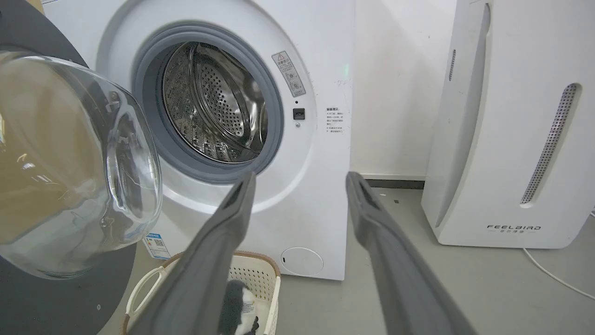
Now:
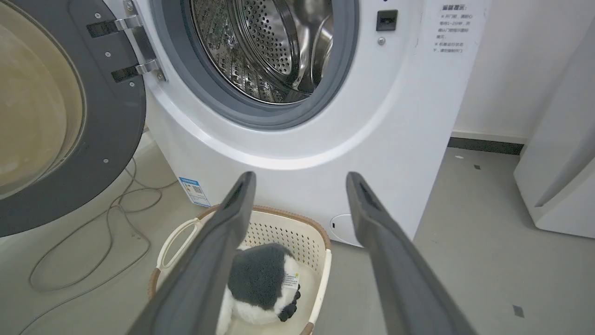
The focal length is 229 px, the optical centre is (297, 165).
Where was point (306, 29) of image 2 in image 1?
[253, 103]
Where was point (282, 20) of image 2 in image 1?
[234, 96]
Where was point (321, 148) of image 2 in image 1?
[267, 195]
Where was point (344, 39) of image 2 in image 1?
[275, 123]
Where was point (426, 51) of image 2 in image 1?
[323, 132]
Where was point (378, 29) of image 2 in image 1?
[294, 118]
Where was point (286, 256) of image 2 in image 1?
[244, 289]
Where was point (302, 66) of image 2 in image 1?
[252, 129]
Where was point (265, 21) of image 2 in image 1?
[220, 96]
